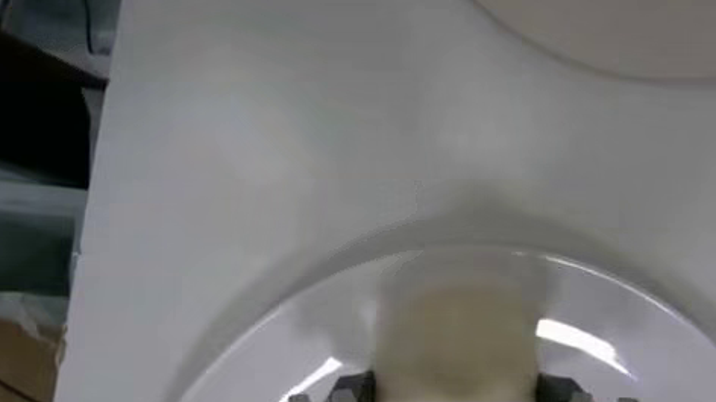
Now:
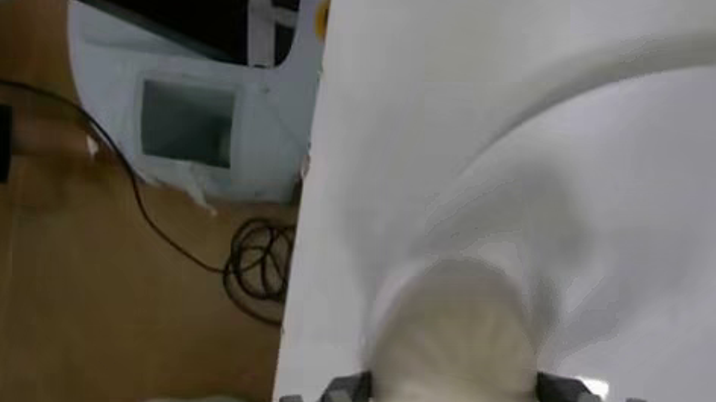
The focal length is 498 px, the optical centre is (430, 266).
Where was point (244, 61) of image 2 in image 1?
[87, 187]
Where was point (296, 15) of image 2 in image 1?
hidden
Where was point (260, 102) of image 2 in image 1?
hidden
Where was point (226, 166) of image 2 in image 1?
[65, 295]
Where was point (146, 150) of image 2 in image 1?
out of view
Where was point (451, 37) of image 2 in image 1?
[217, 214]
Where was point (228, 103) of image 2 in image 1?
[69, 228]
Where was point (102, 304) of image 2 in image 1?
out of view
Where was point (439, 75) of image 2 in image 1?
[206, 251]
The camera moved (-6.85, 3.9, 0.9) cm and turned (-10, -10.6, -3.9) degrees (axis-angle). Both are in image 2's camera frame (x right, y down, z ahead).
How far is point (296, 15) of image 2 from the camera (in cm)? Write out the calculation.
Match in image 1: hidden, so can't triangulate
Estimated depth ~ 77.0 cm
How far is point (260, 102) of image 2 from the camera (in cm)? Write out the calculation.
Match in image 1: hidden, so can't triangulate
Estimated depth ~ 78.2 cm
